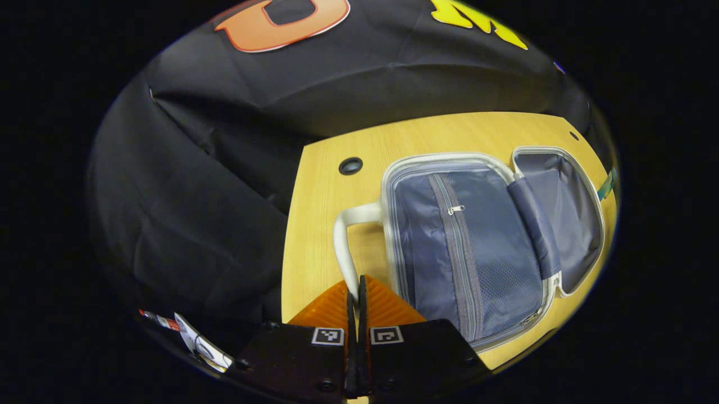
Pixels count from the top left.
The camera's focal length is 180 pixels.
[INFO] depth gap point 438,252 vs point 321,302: 7.1 centimetres
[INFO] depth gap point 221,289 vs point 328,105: 6.0 centimetres
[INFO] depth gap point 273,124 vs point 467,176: 14.8 centimetres
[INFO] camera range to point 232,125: 32.8 centimetres
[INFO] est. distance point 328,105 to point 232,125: 25.6 centimetres
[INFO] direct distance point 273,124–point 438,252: 44.1 centimetres
